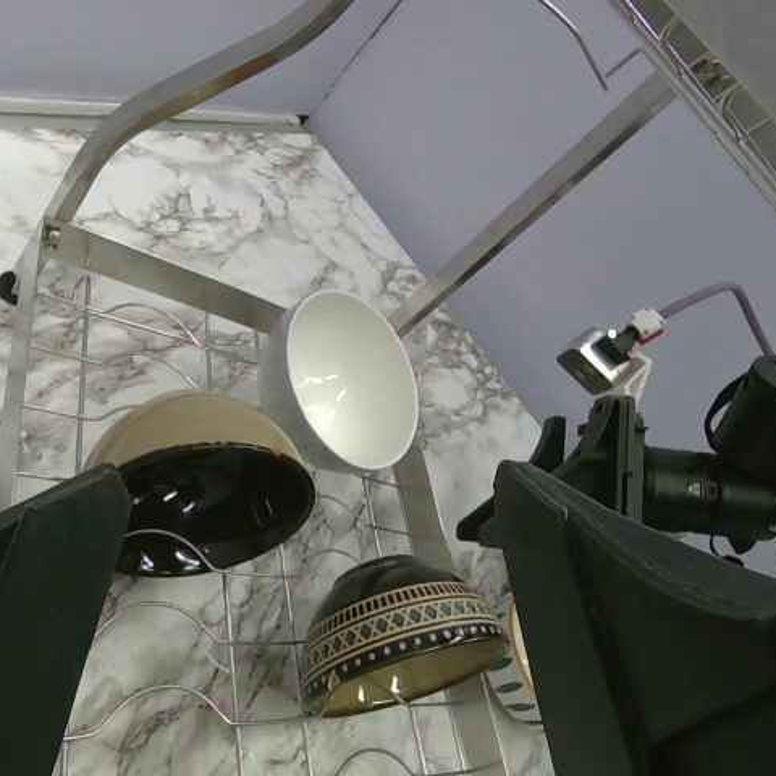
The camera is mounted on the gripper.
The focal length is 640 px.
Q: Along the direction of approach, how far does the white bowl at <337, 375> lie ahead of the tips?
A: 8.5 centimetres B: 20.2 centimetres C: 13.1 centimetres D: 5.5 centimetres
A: B
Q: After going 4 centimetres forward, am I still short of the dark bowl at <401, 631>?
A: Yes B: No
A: B
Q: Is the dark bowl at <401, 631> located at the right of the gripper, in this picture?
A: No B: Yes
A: B
